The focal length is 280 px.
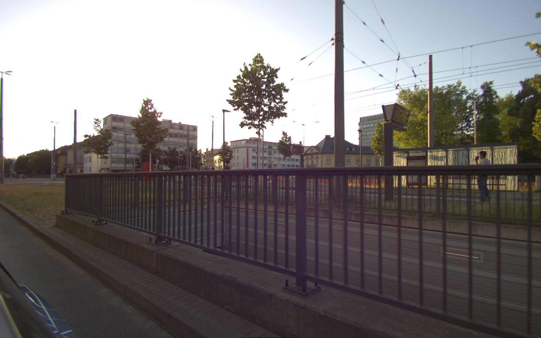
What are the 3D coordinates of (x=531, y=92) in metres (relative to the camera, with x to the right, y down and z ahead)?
(44.47, -12.34, 47.17)

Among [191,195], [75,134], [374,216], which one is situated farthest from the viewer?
[75,134]

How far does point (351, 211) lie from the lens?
767cm

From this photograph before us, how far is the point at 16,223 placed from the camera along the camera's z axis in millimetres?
8711

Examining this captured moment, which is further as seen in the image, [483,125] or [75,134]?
[483,125]

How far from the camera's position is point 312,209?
26.9 ft

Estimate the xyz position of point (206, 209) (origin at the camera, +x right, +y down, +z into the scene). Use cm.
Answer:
(-217, 146, 1026)

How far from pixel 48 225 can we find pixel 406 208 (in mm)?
10144

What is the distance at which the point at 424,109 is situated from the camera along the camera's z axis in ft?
202

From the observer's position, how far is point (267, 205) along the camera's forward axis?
31.4 ft

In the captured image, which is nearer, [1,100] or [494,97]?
[1,100]

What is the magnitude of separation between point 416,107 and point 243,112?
5840 cm

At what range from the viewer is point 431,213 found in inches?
253

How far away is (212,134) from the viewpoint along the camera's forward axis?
206 feet

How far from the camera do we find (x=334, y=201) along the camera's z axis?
9.53 metres

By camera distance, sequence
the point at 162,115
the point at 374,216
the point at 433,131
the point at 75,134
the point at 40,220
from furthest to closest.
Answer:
the point at 75,134 → the point at 433,131 → the point at 162,115 → the point at 40,220 → the point at 374,216

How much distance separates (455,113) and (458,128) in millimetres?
5387

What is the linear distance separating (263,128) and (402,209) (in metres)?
6.51

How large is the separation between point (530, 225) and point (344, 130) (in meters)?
5.45

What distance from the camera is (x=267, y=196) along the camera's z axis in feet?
34.0

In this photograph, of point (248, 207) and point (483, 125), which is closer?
point (248, 207)

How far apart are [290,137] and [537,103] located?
145ft

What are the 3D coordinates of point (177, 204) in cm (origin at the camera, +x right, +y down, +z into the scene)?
(-362, 147, 1151)
